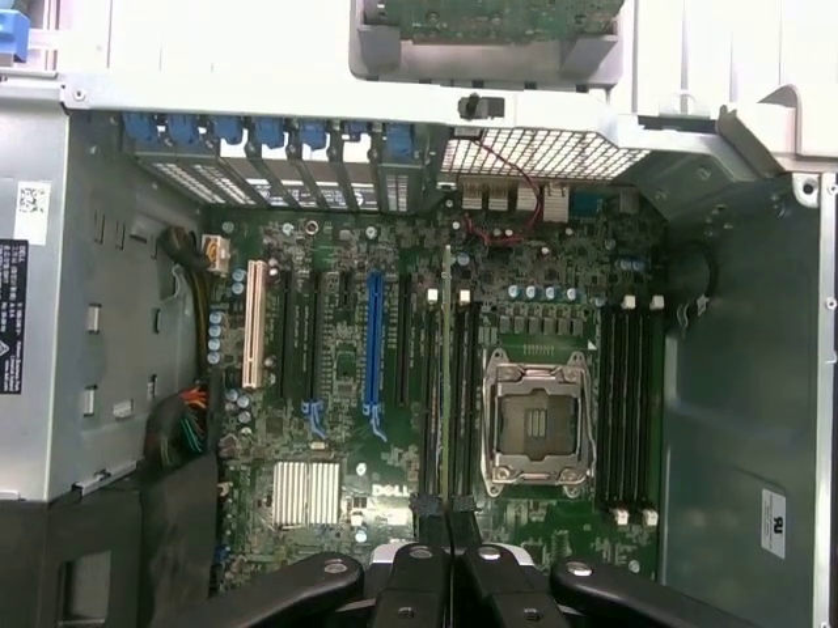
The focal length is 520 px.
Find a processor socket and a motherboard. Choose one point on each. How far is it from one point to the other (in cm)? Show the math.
Processor socket: at (537, 432), depth ≈ 36.1 cm
Motherboard: at (362, 408), depth ≈ 35.9 cm
Offset across the image ≈ 12.4 cm
Depth offset = 36.1 − 35.9 = 0.2 cm
Distance = √(offset across the image² + depth offset²) = √(12.4² + 0.2²) = 12.4 cm
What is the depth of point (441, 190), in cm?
34.8
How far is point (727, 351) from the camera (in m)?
0.300
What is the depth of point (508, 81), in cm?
38.8
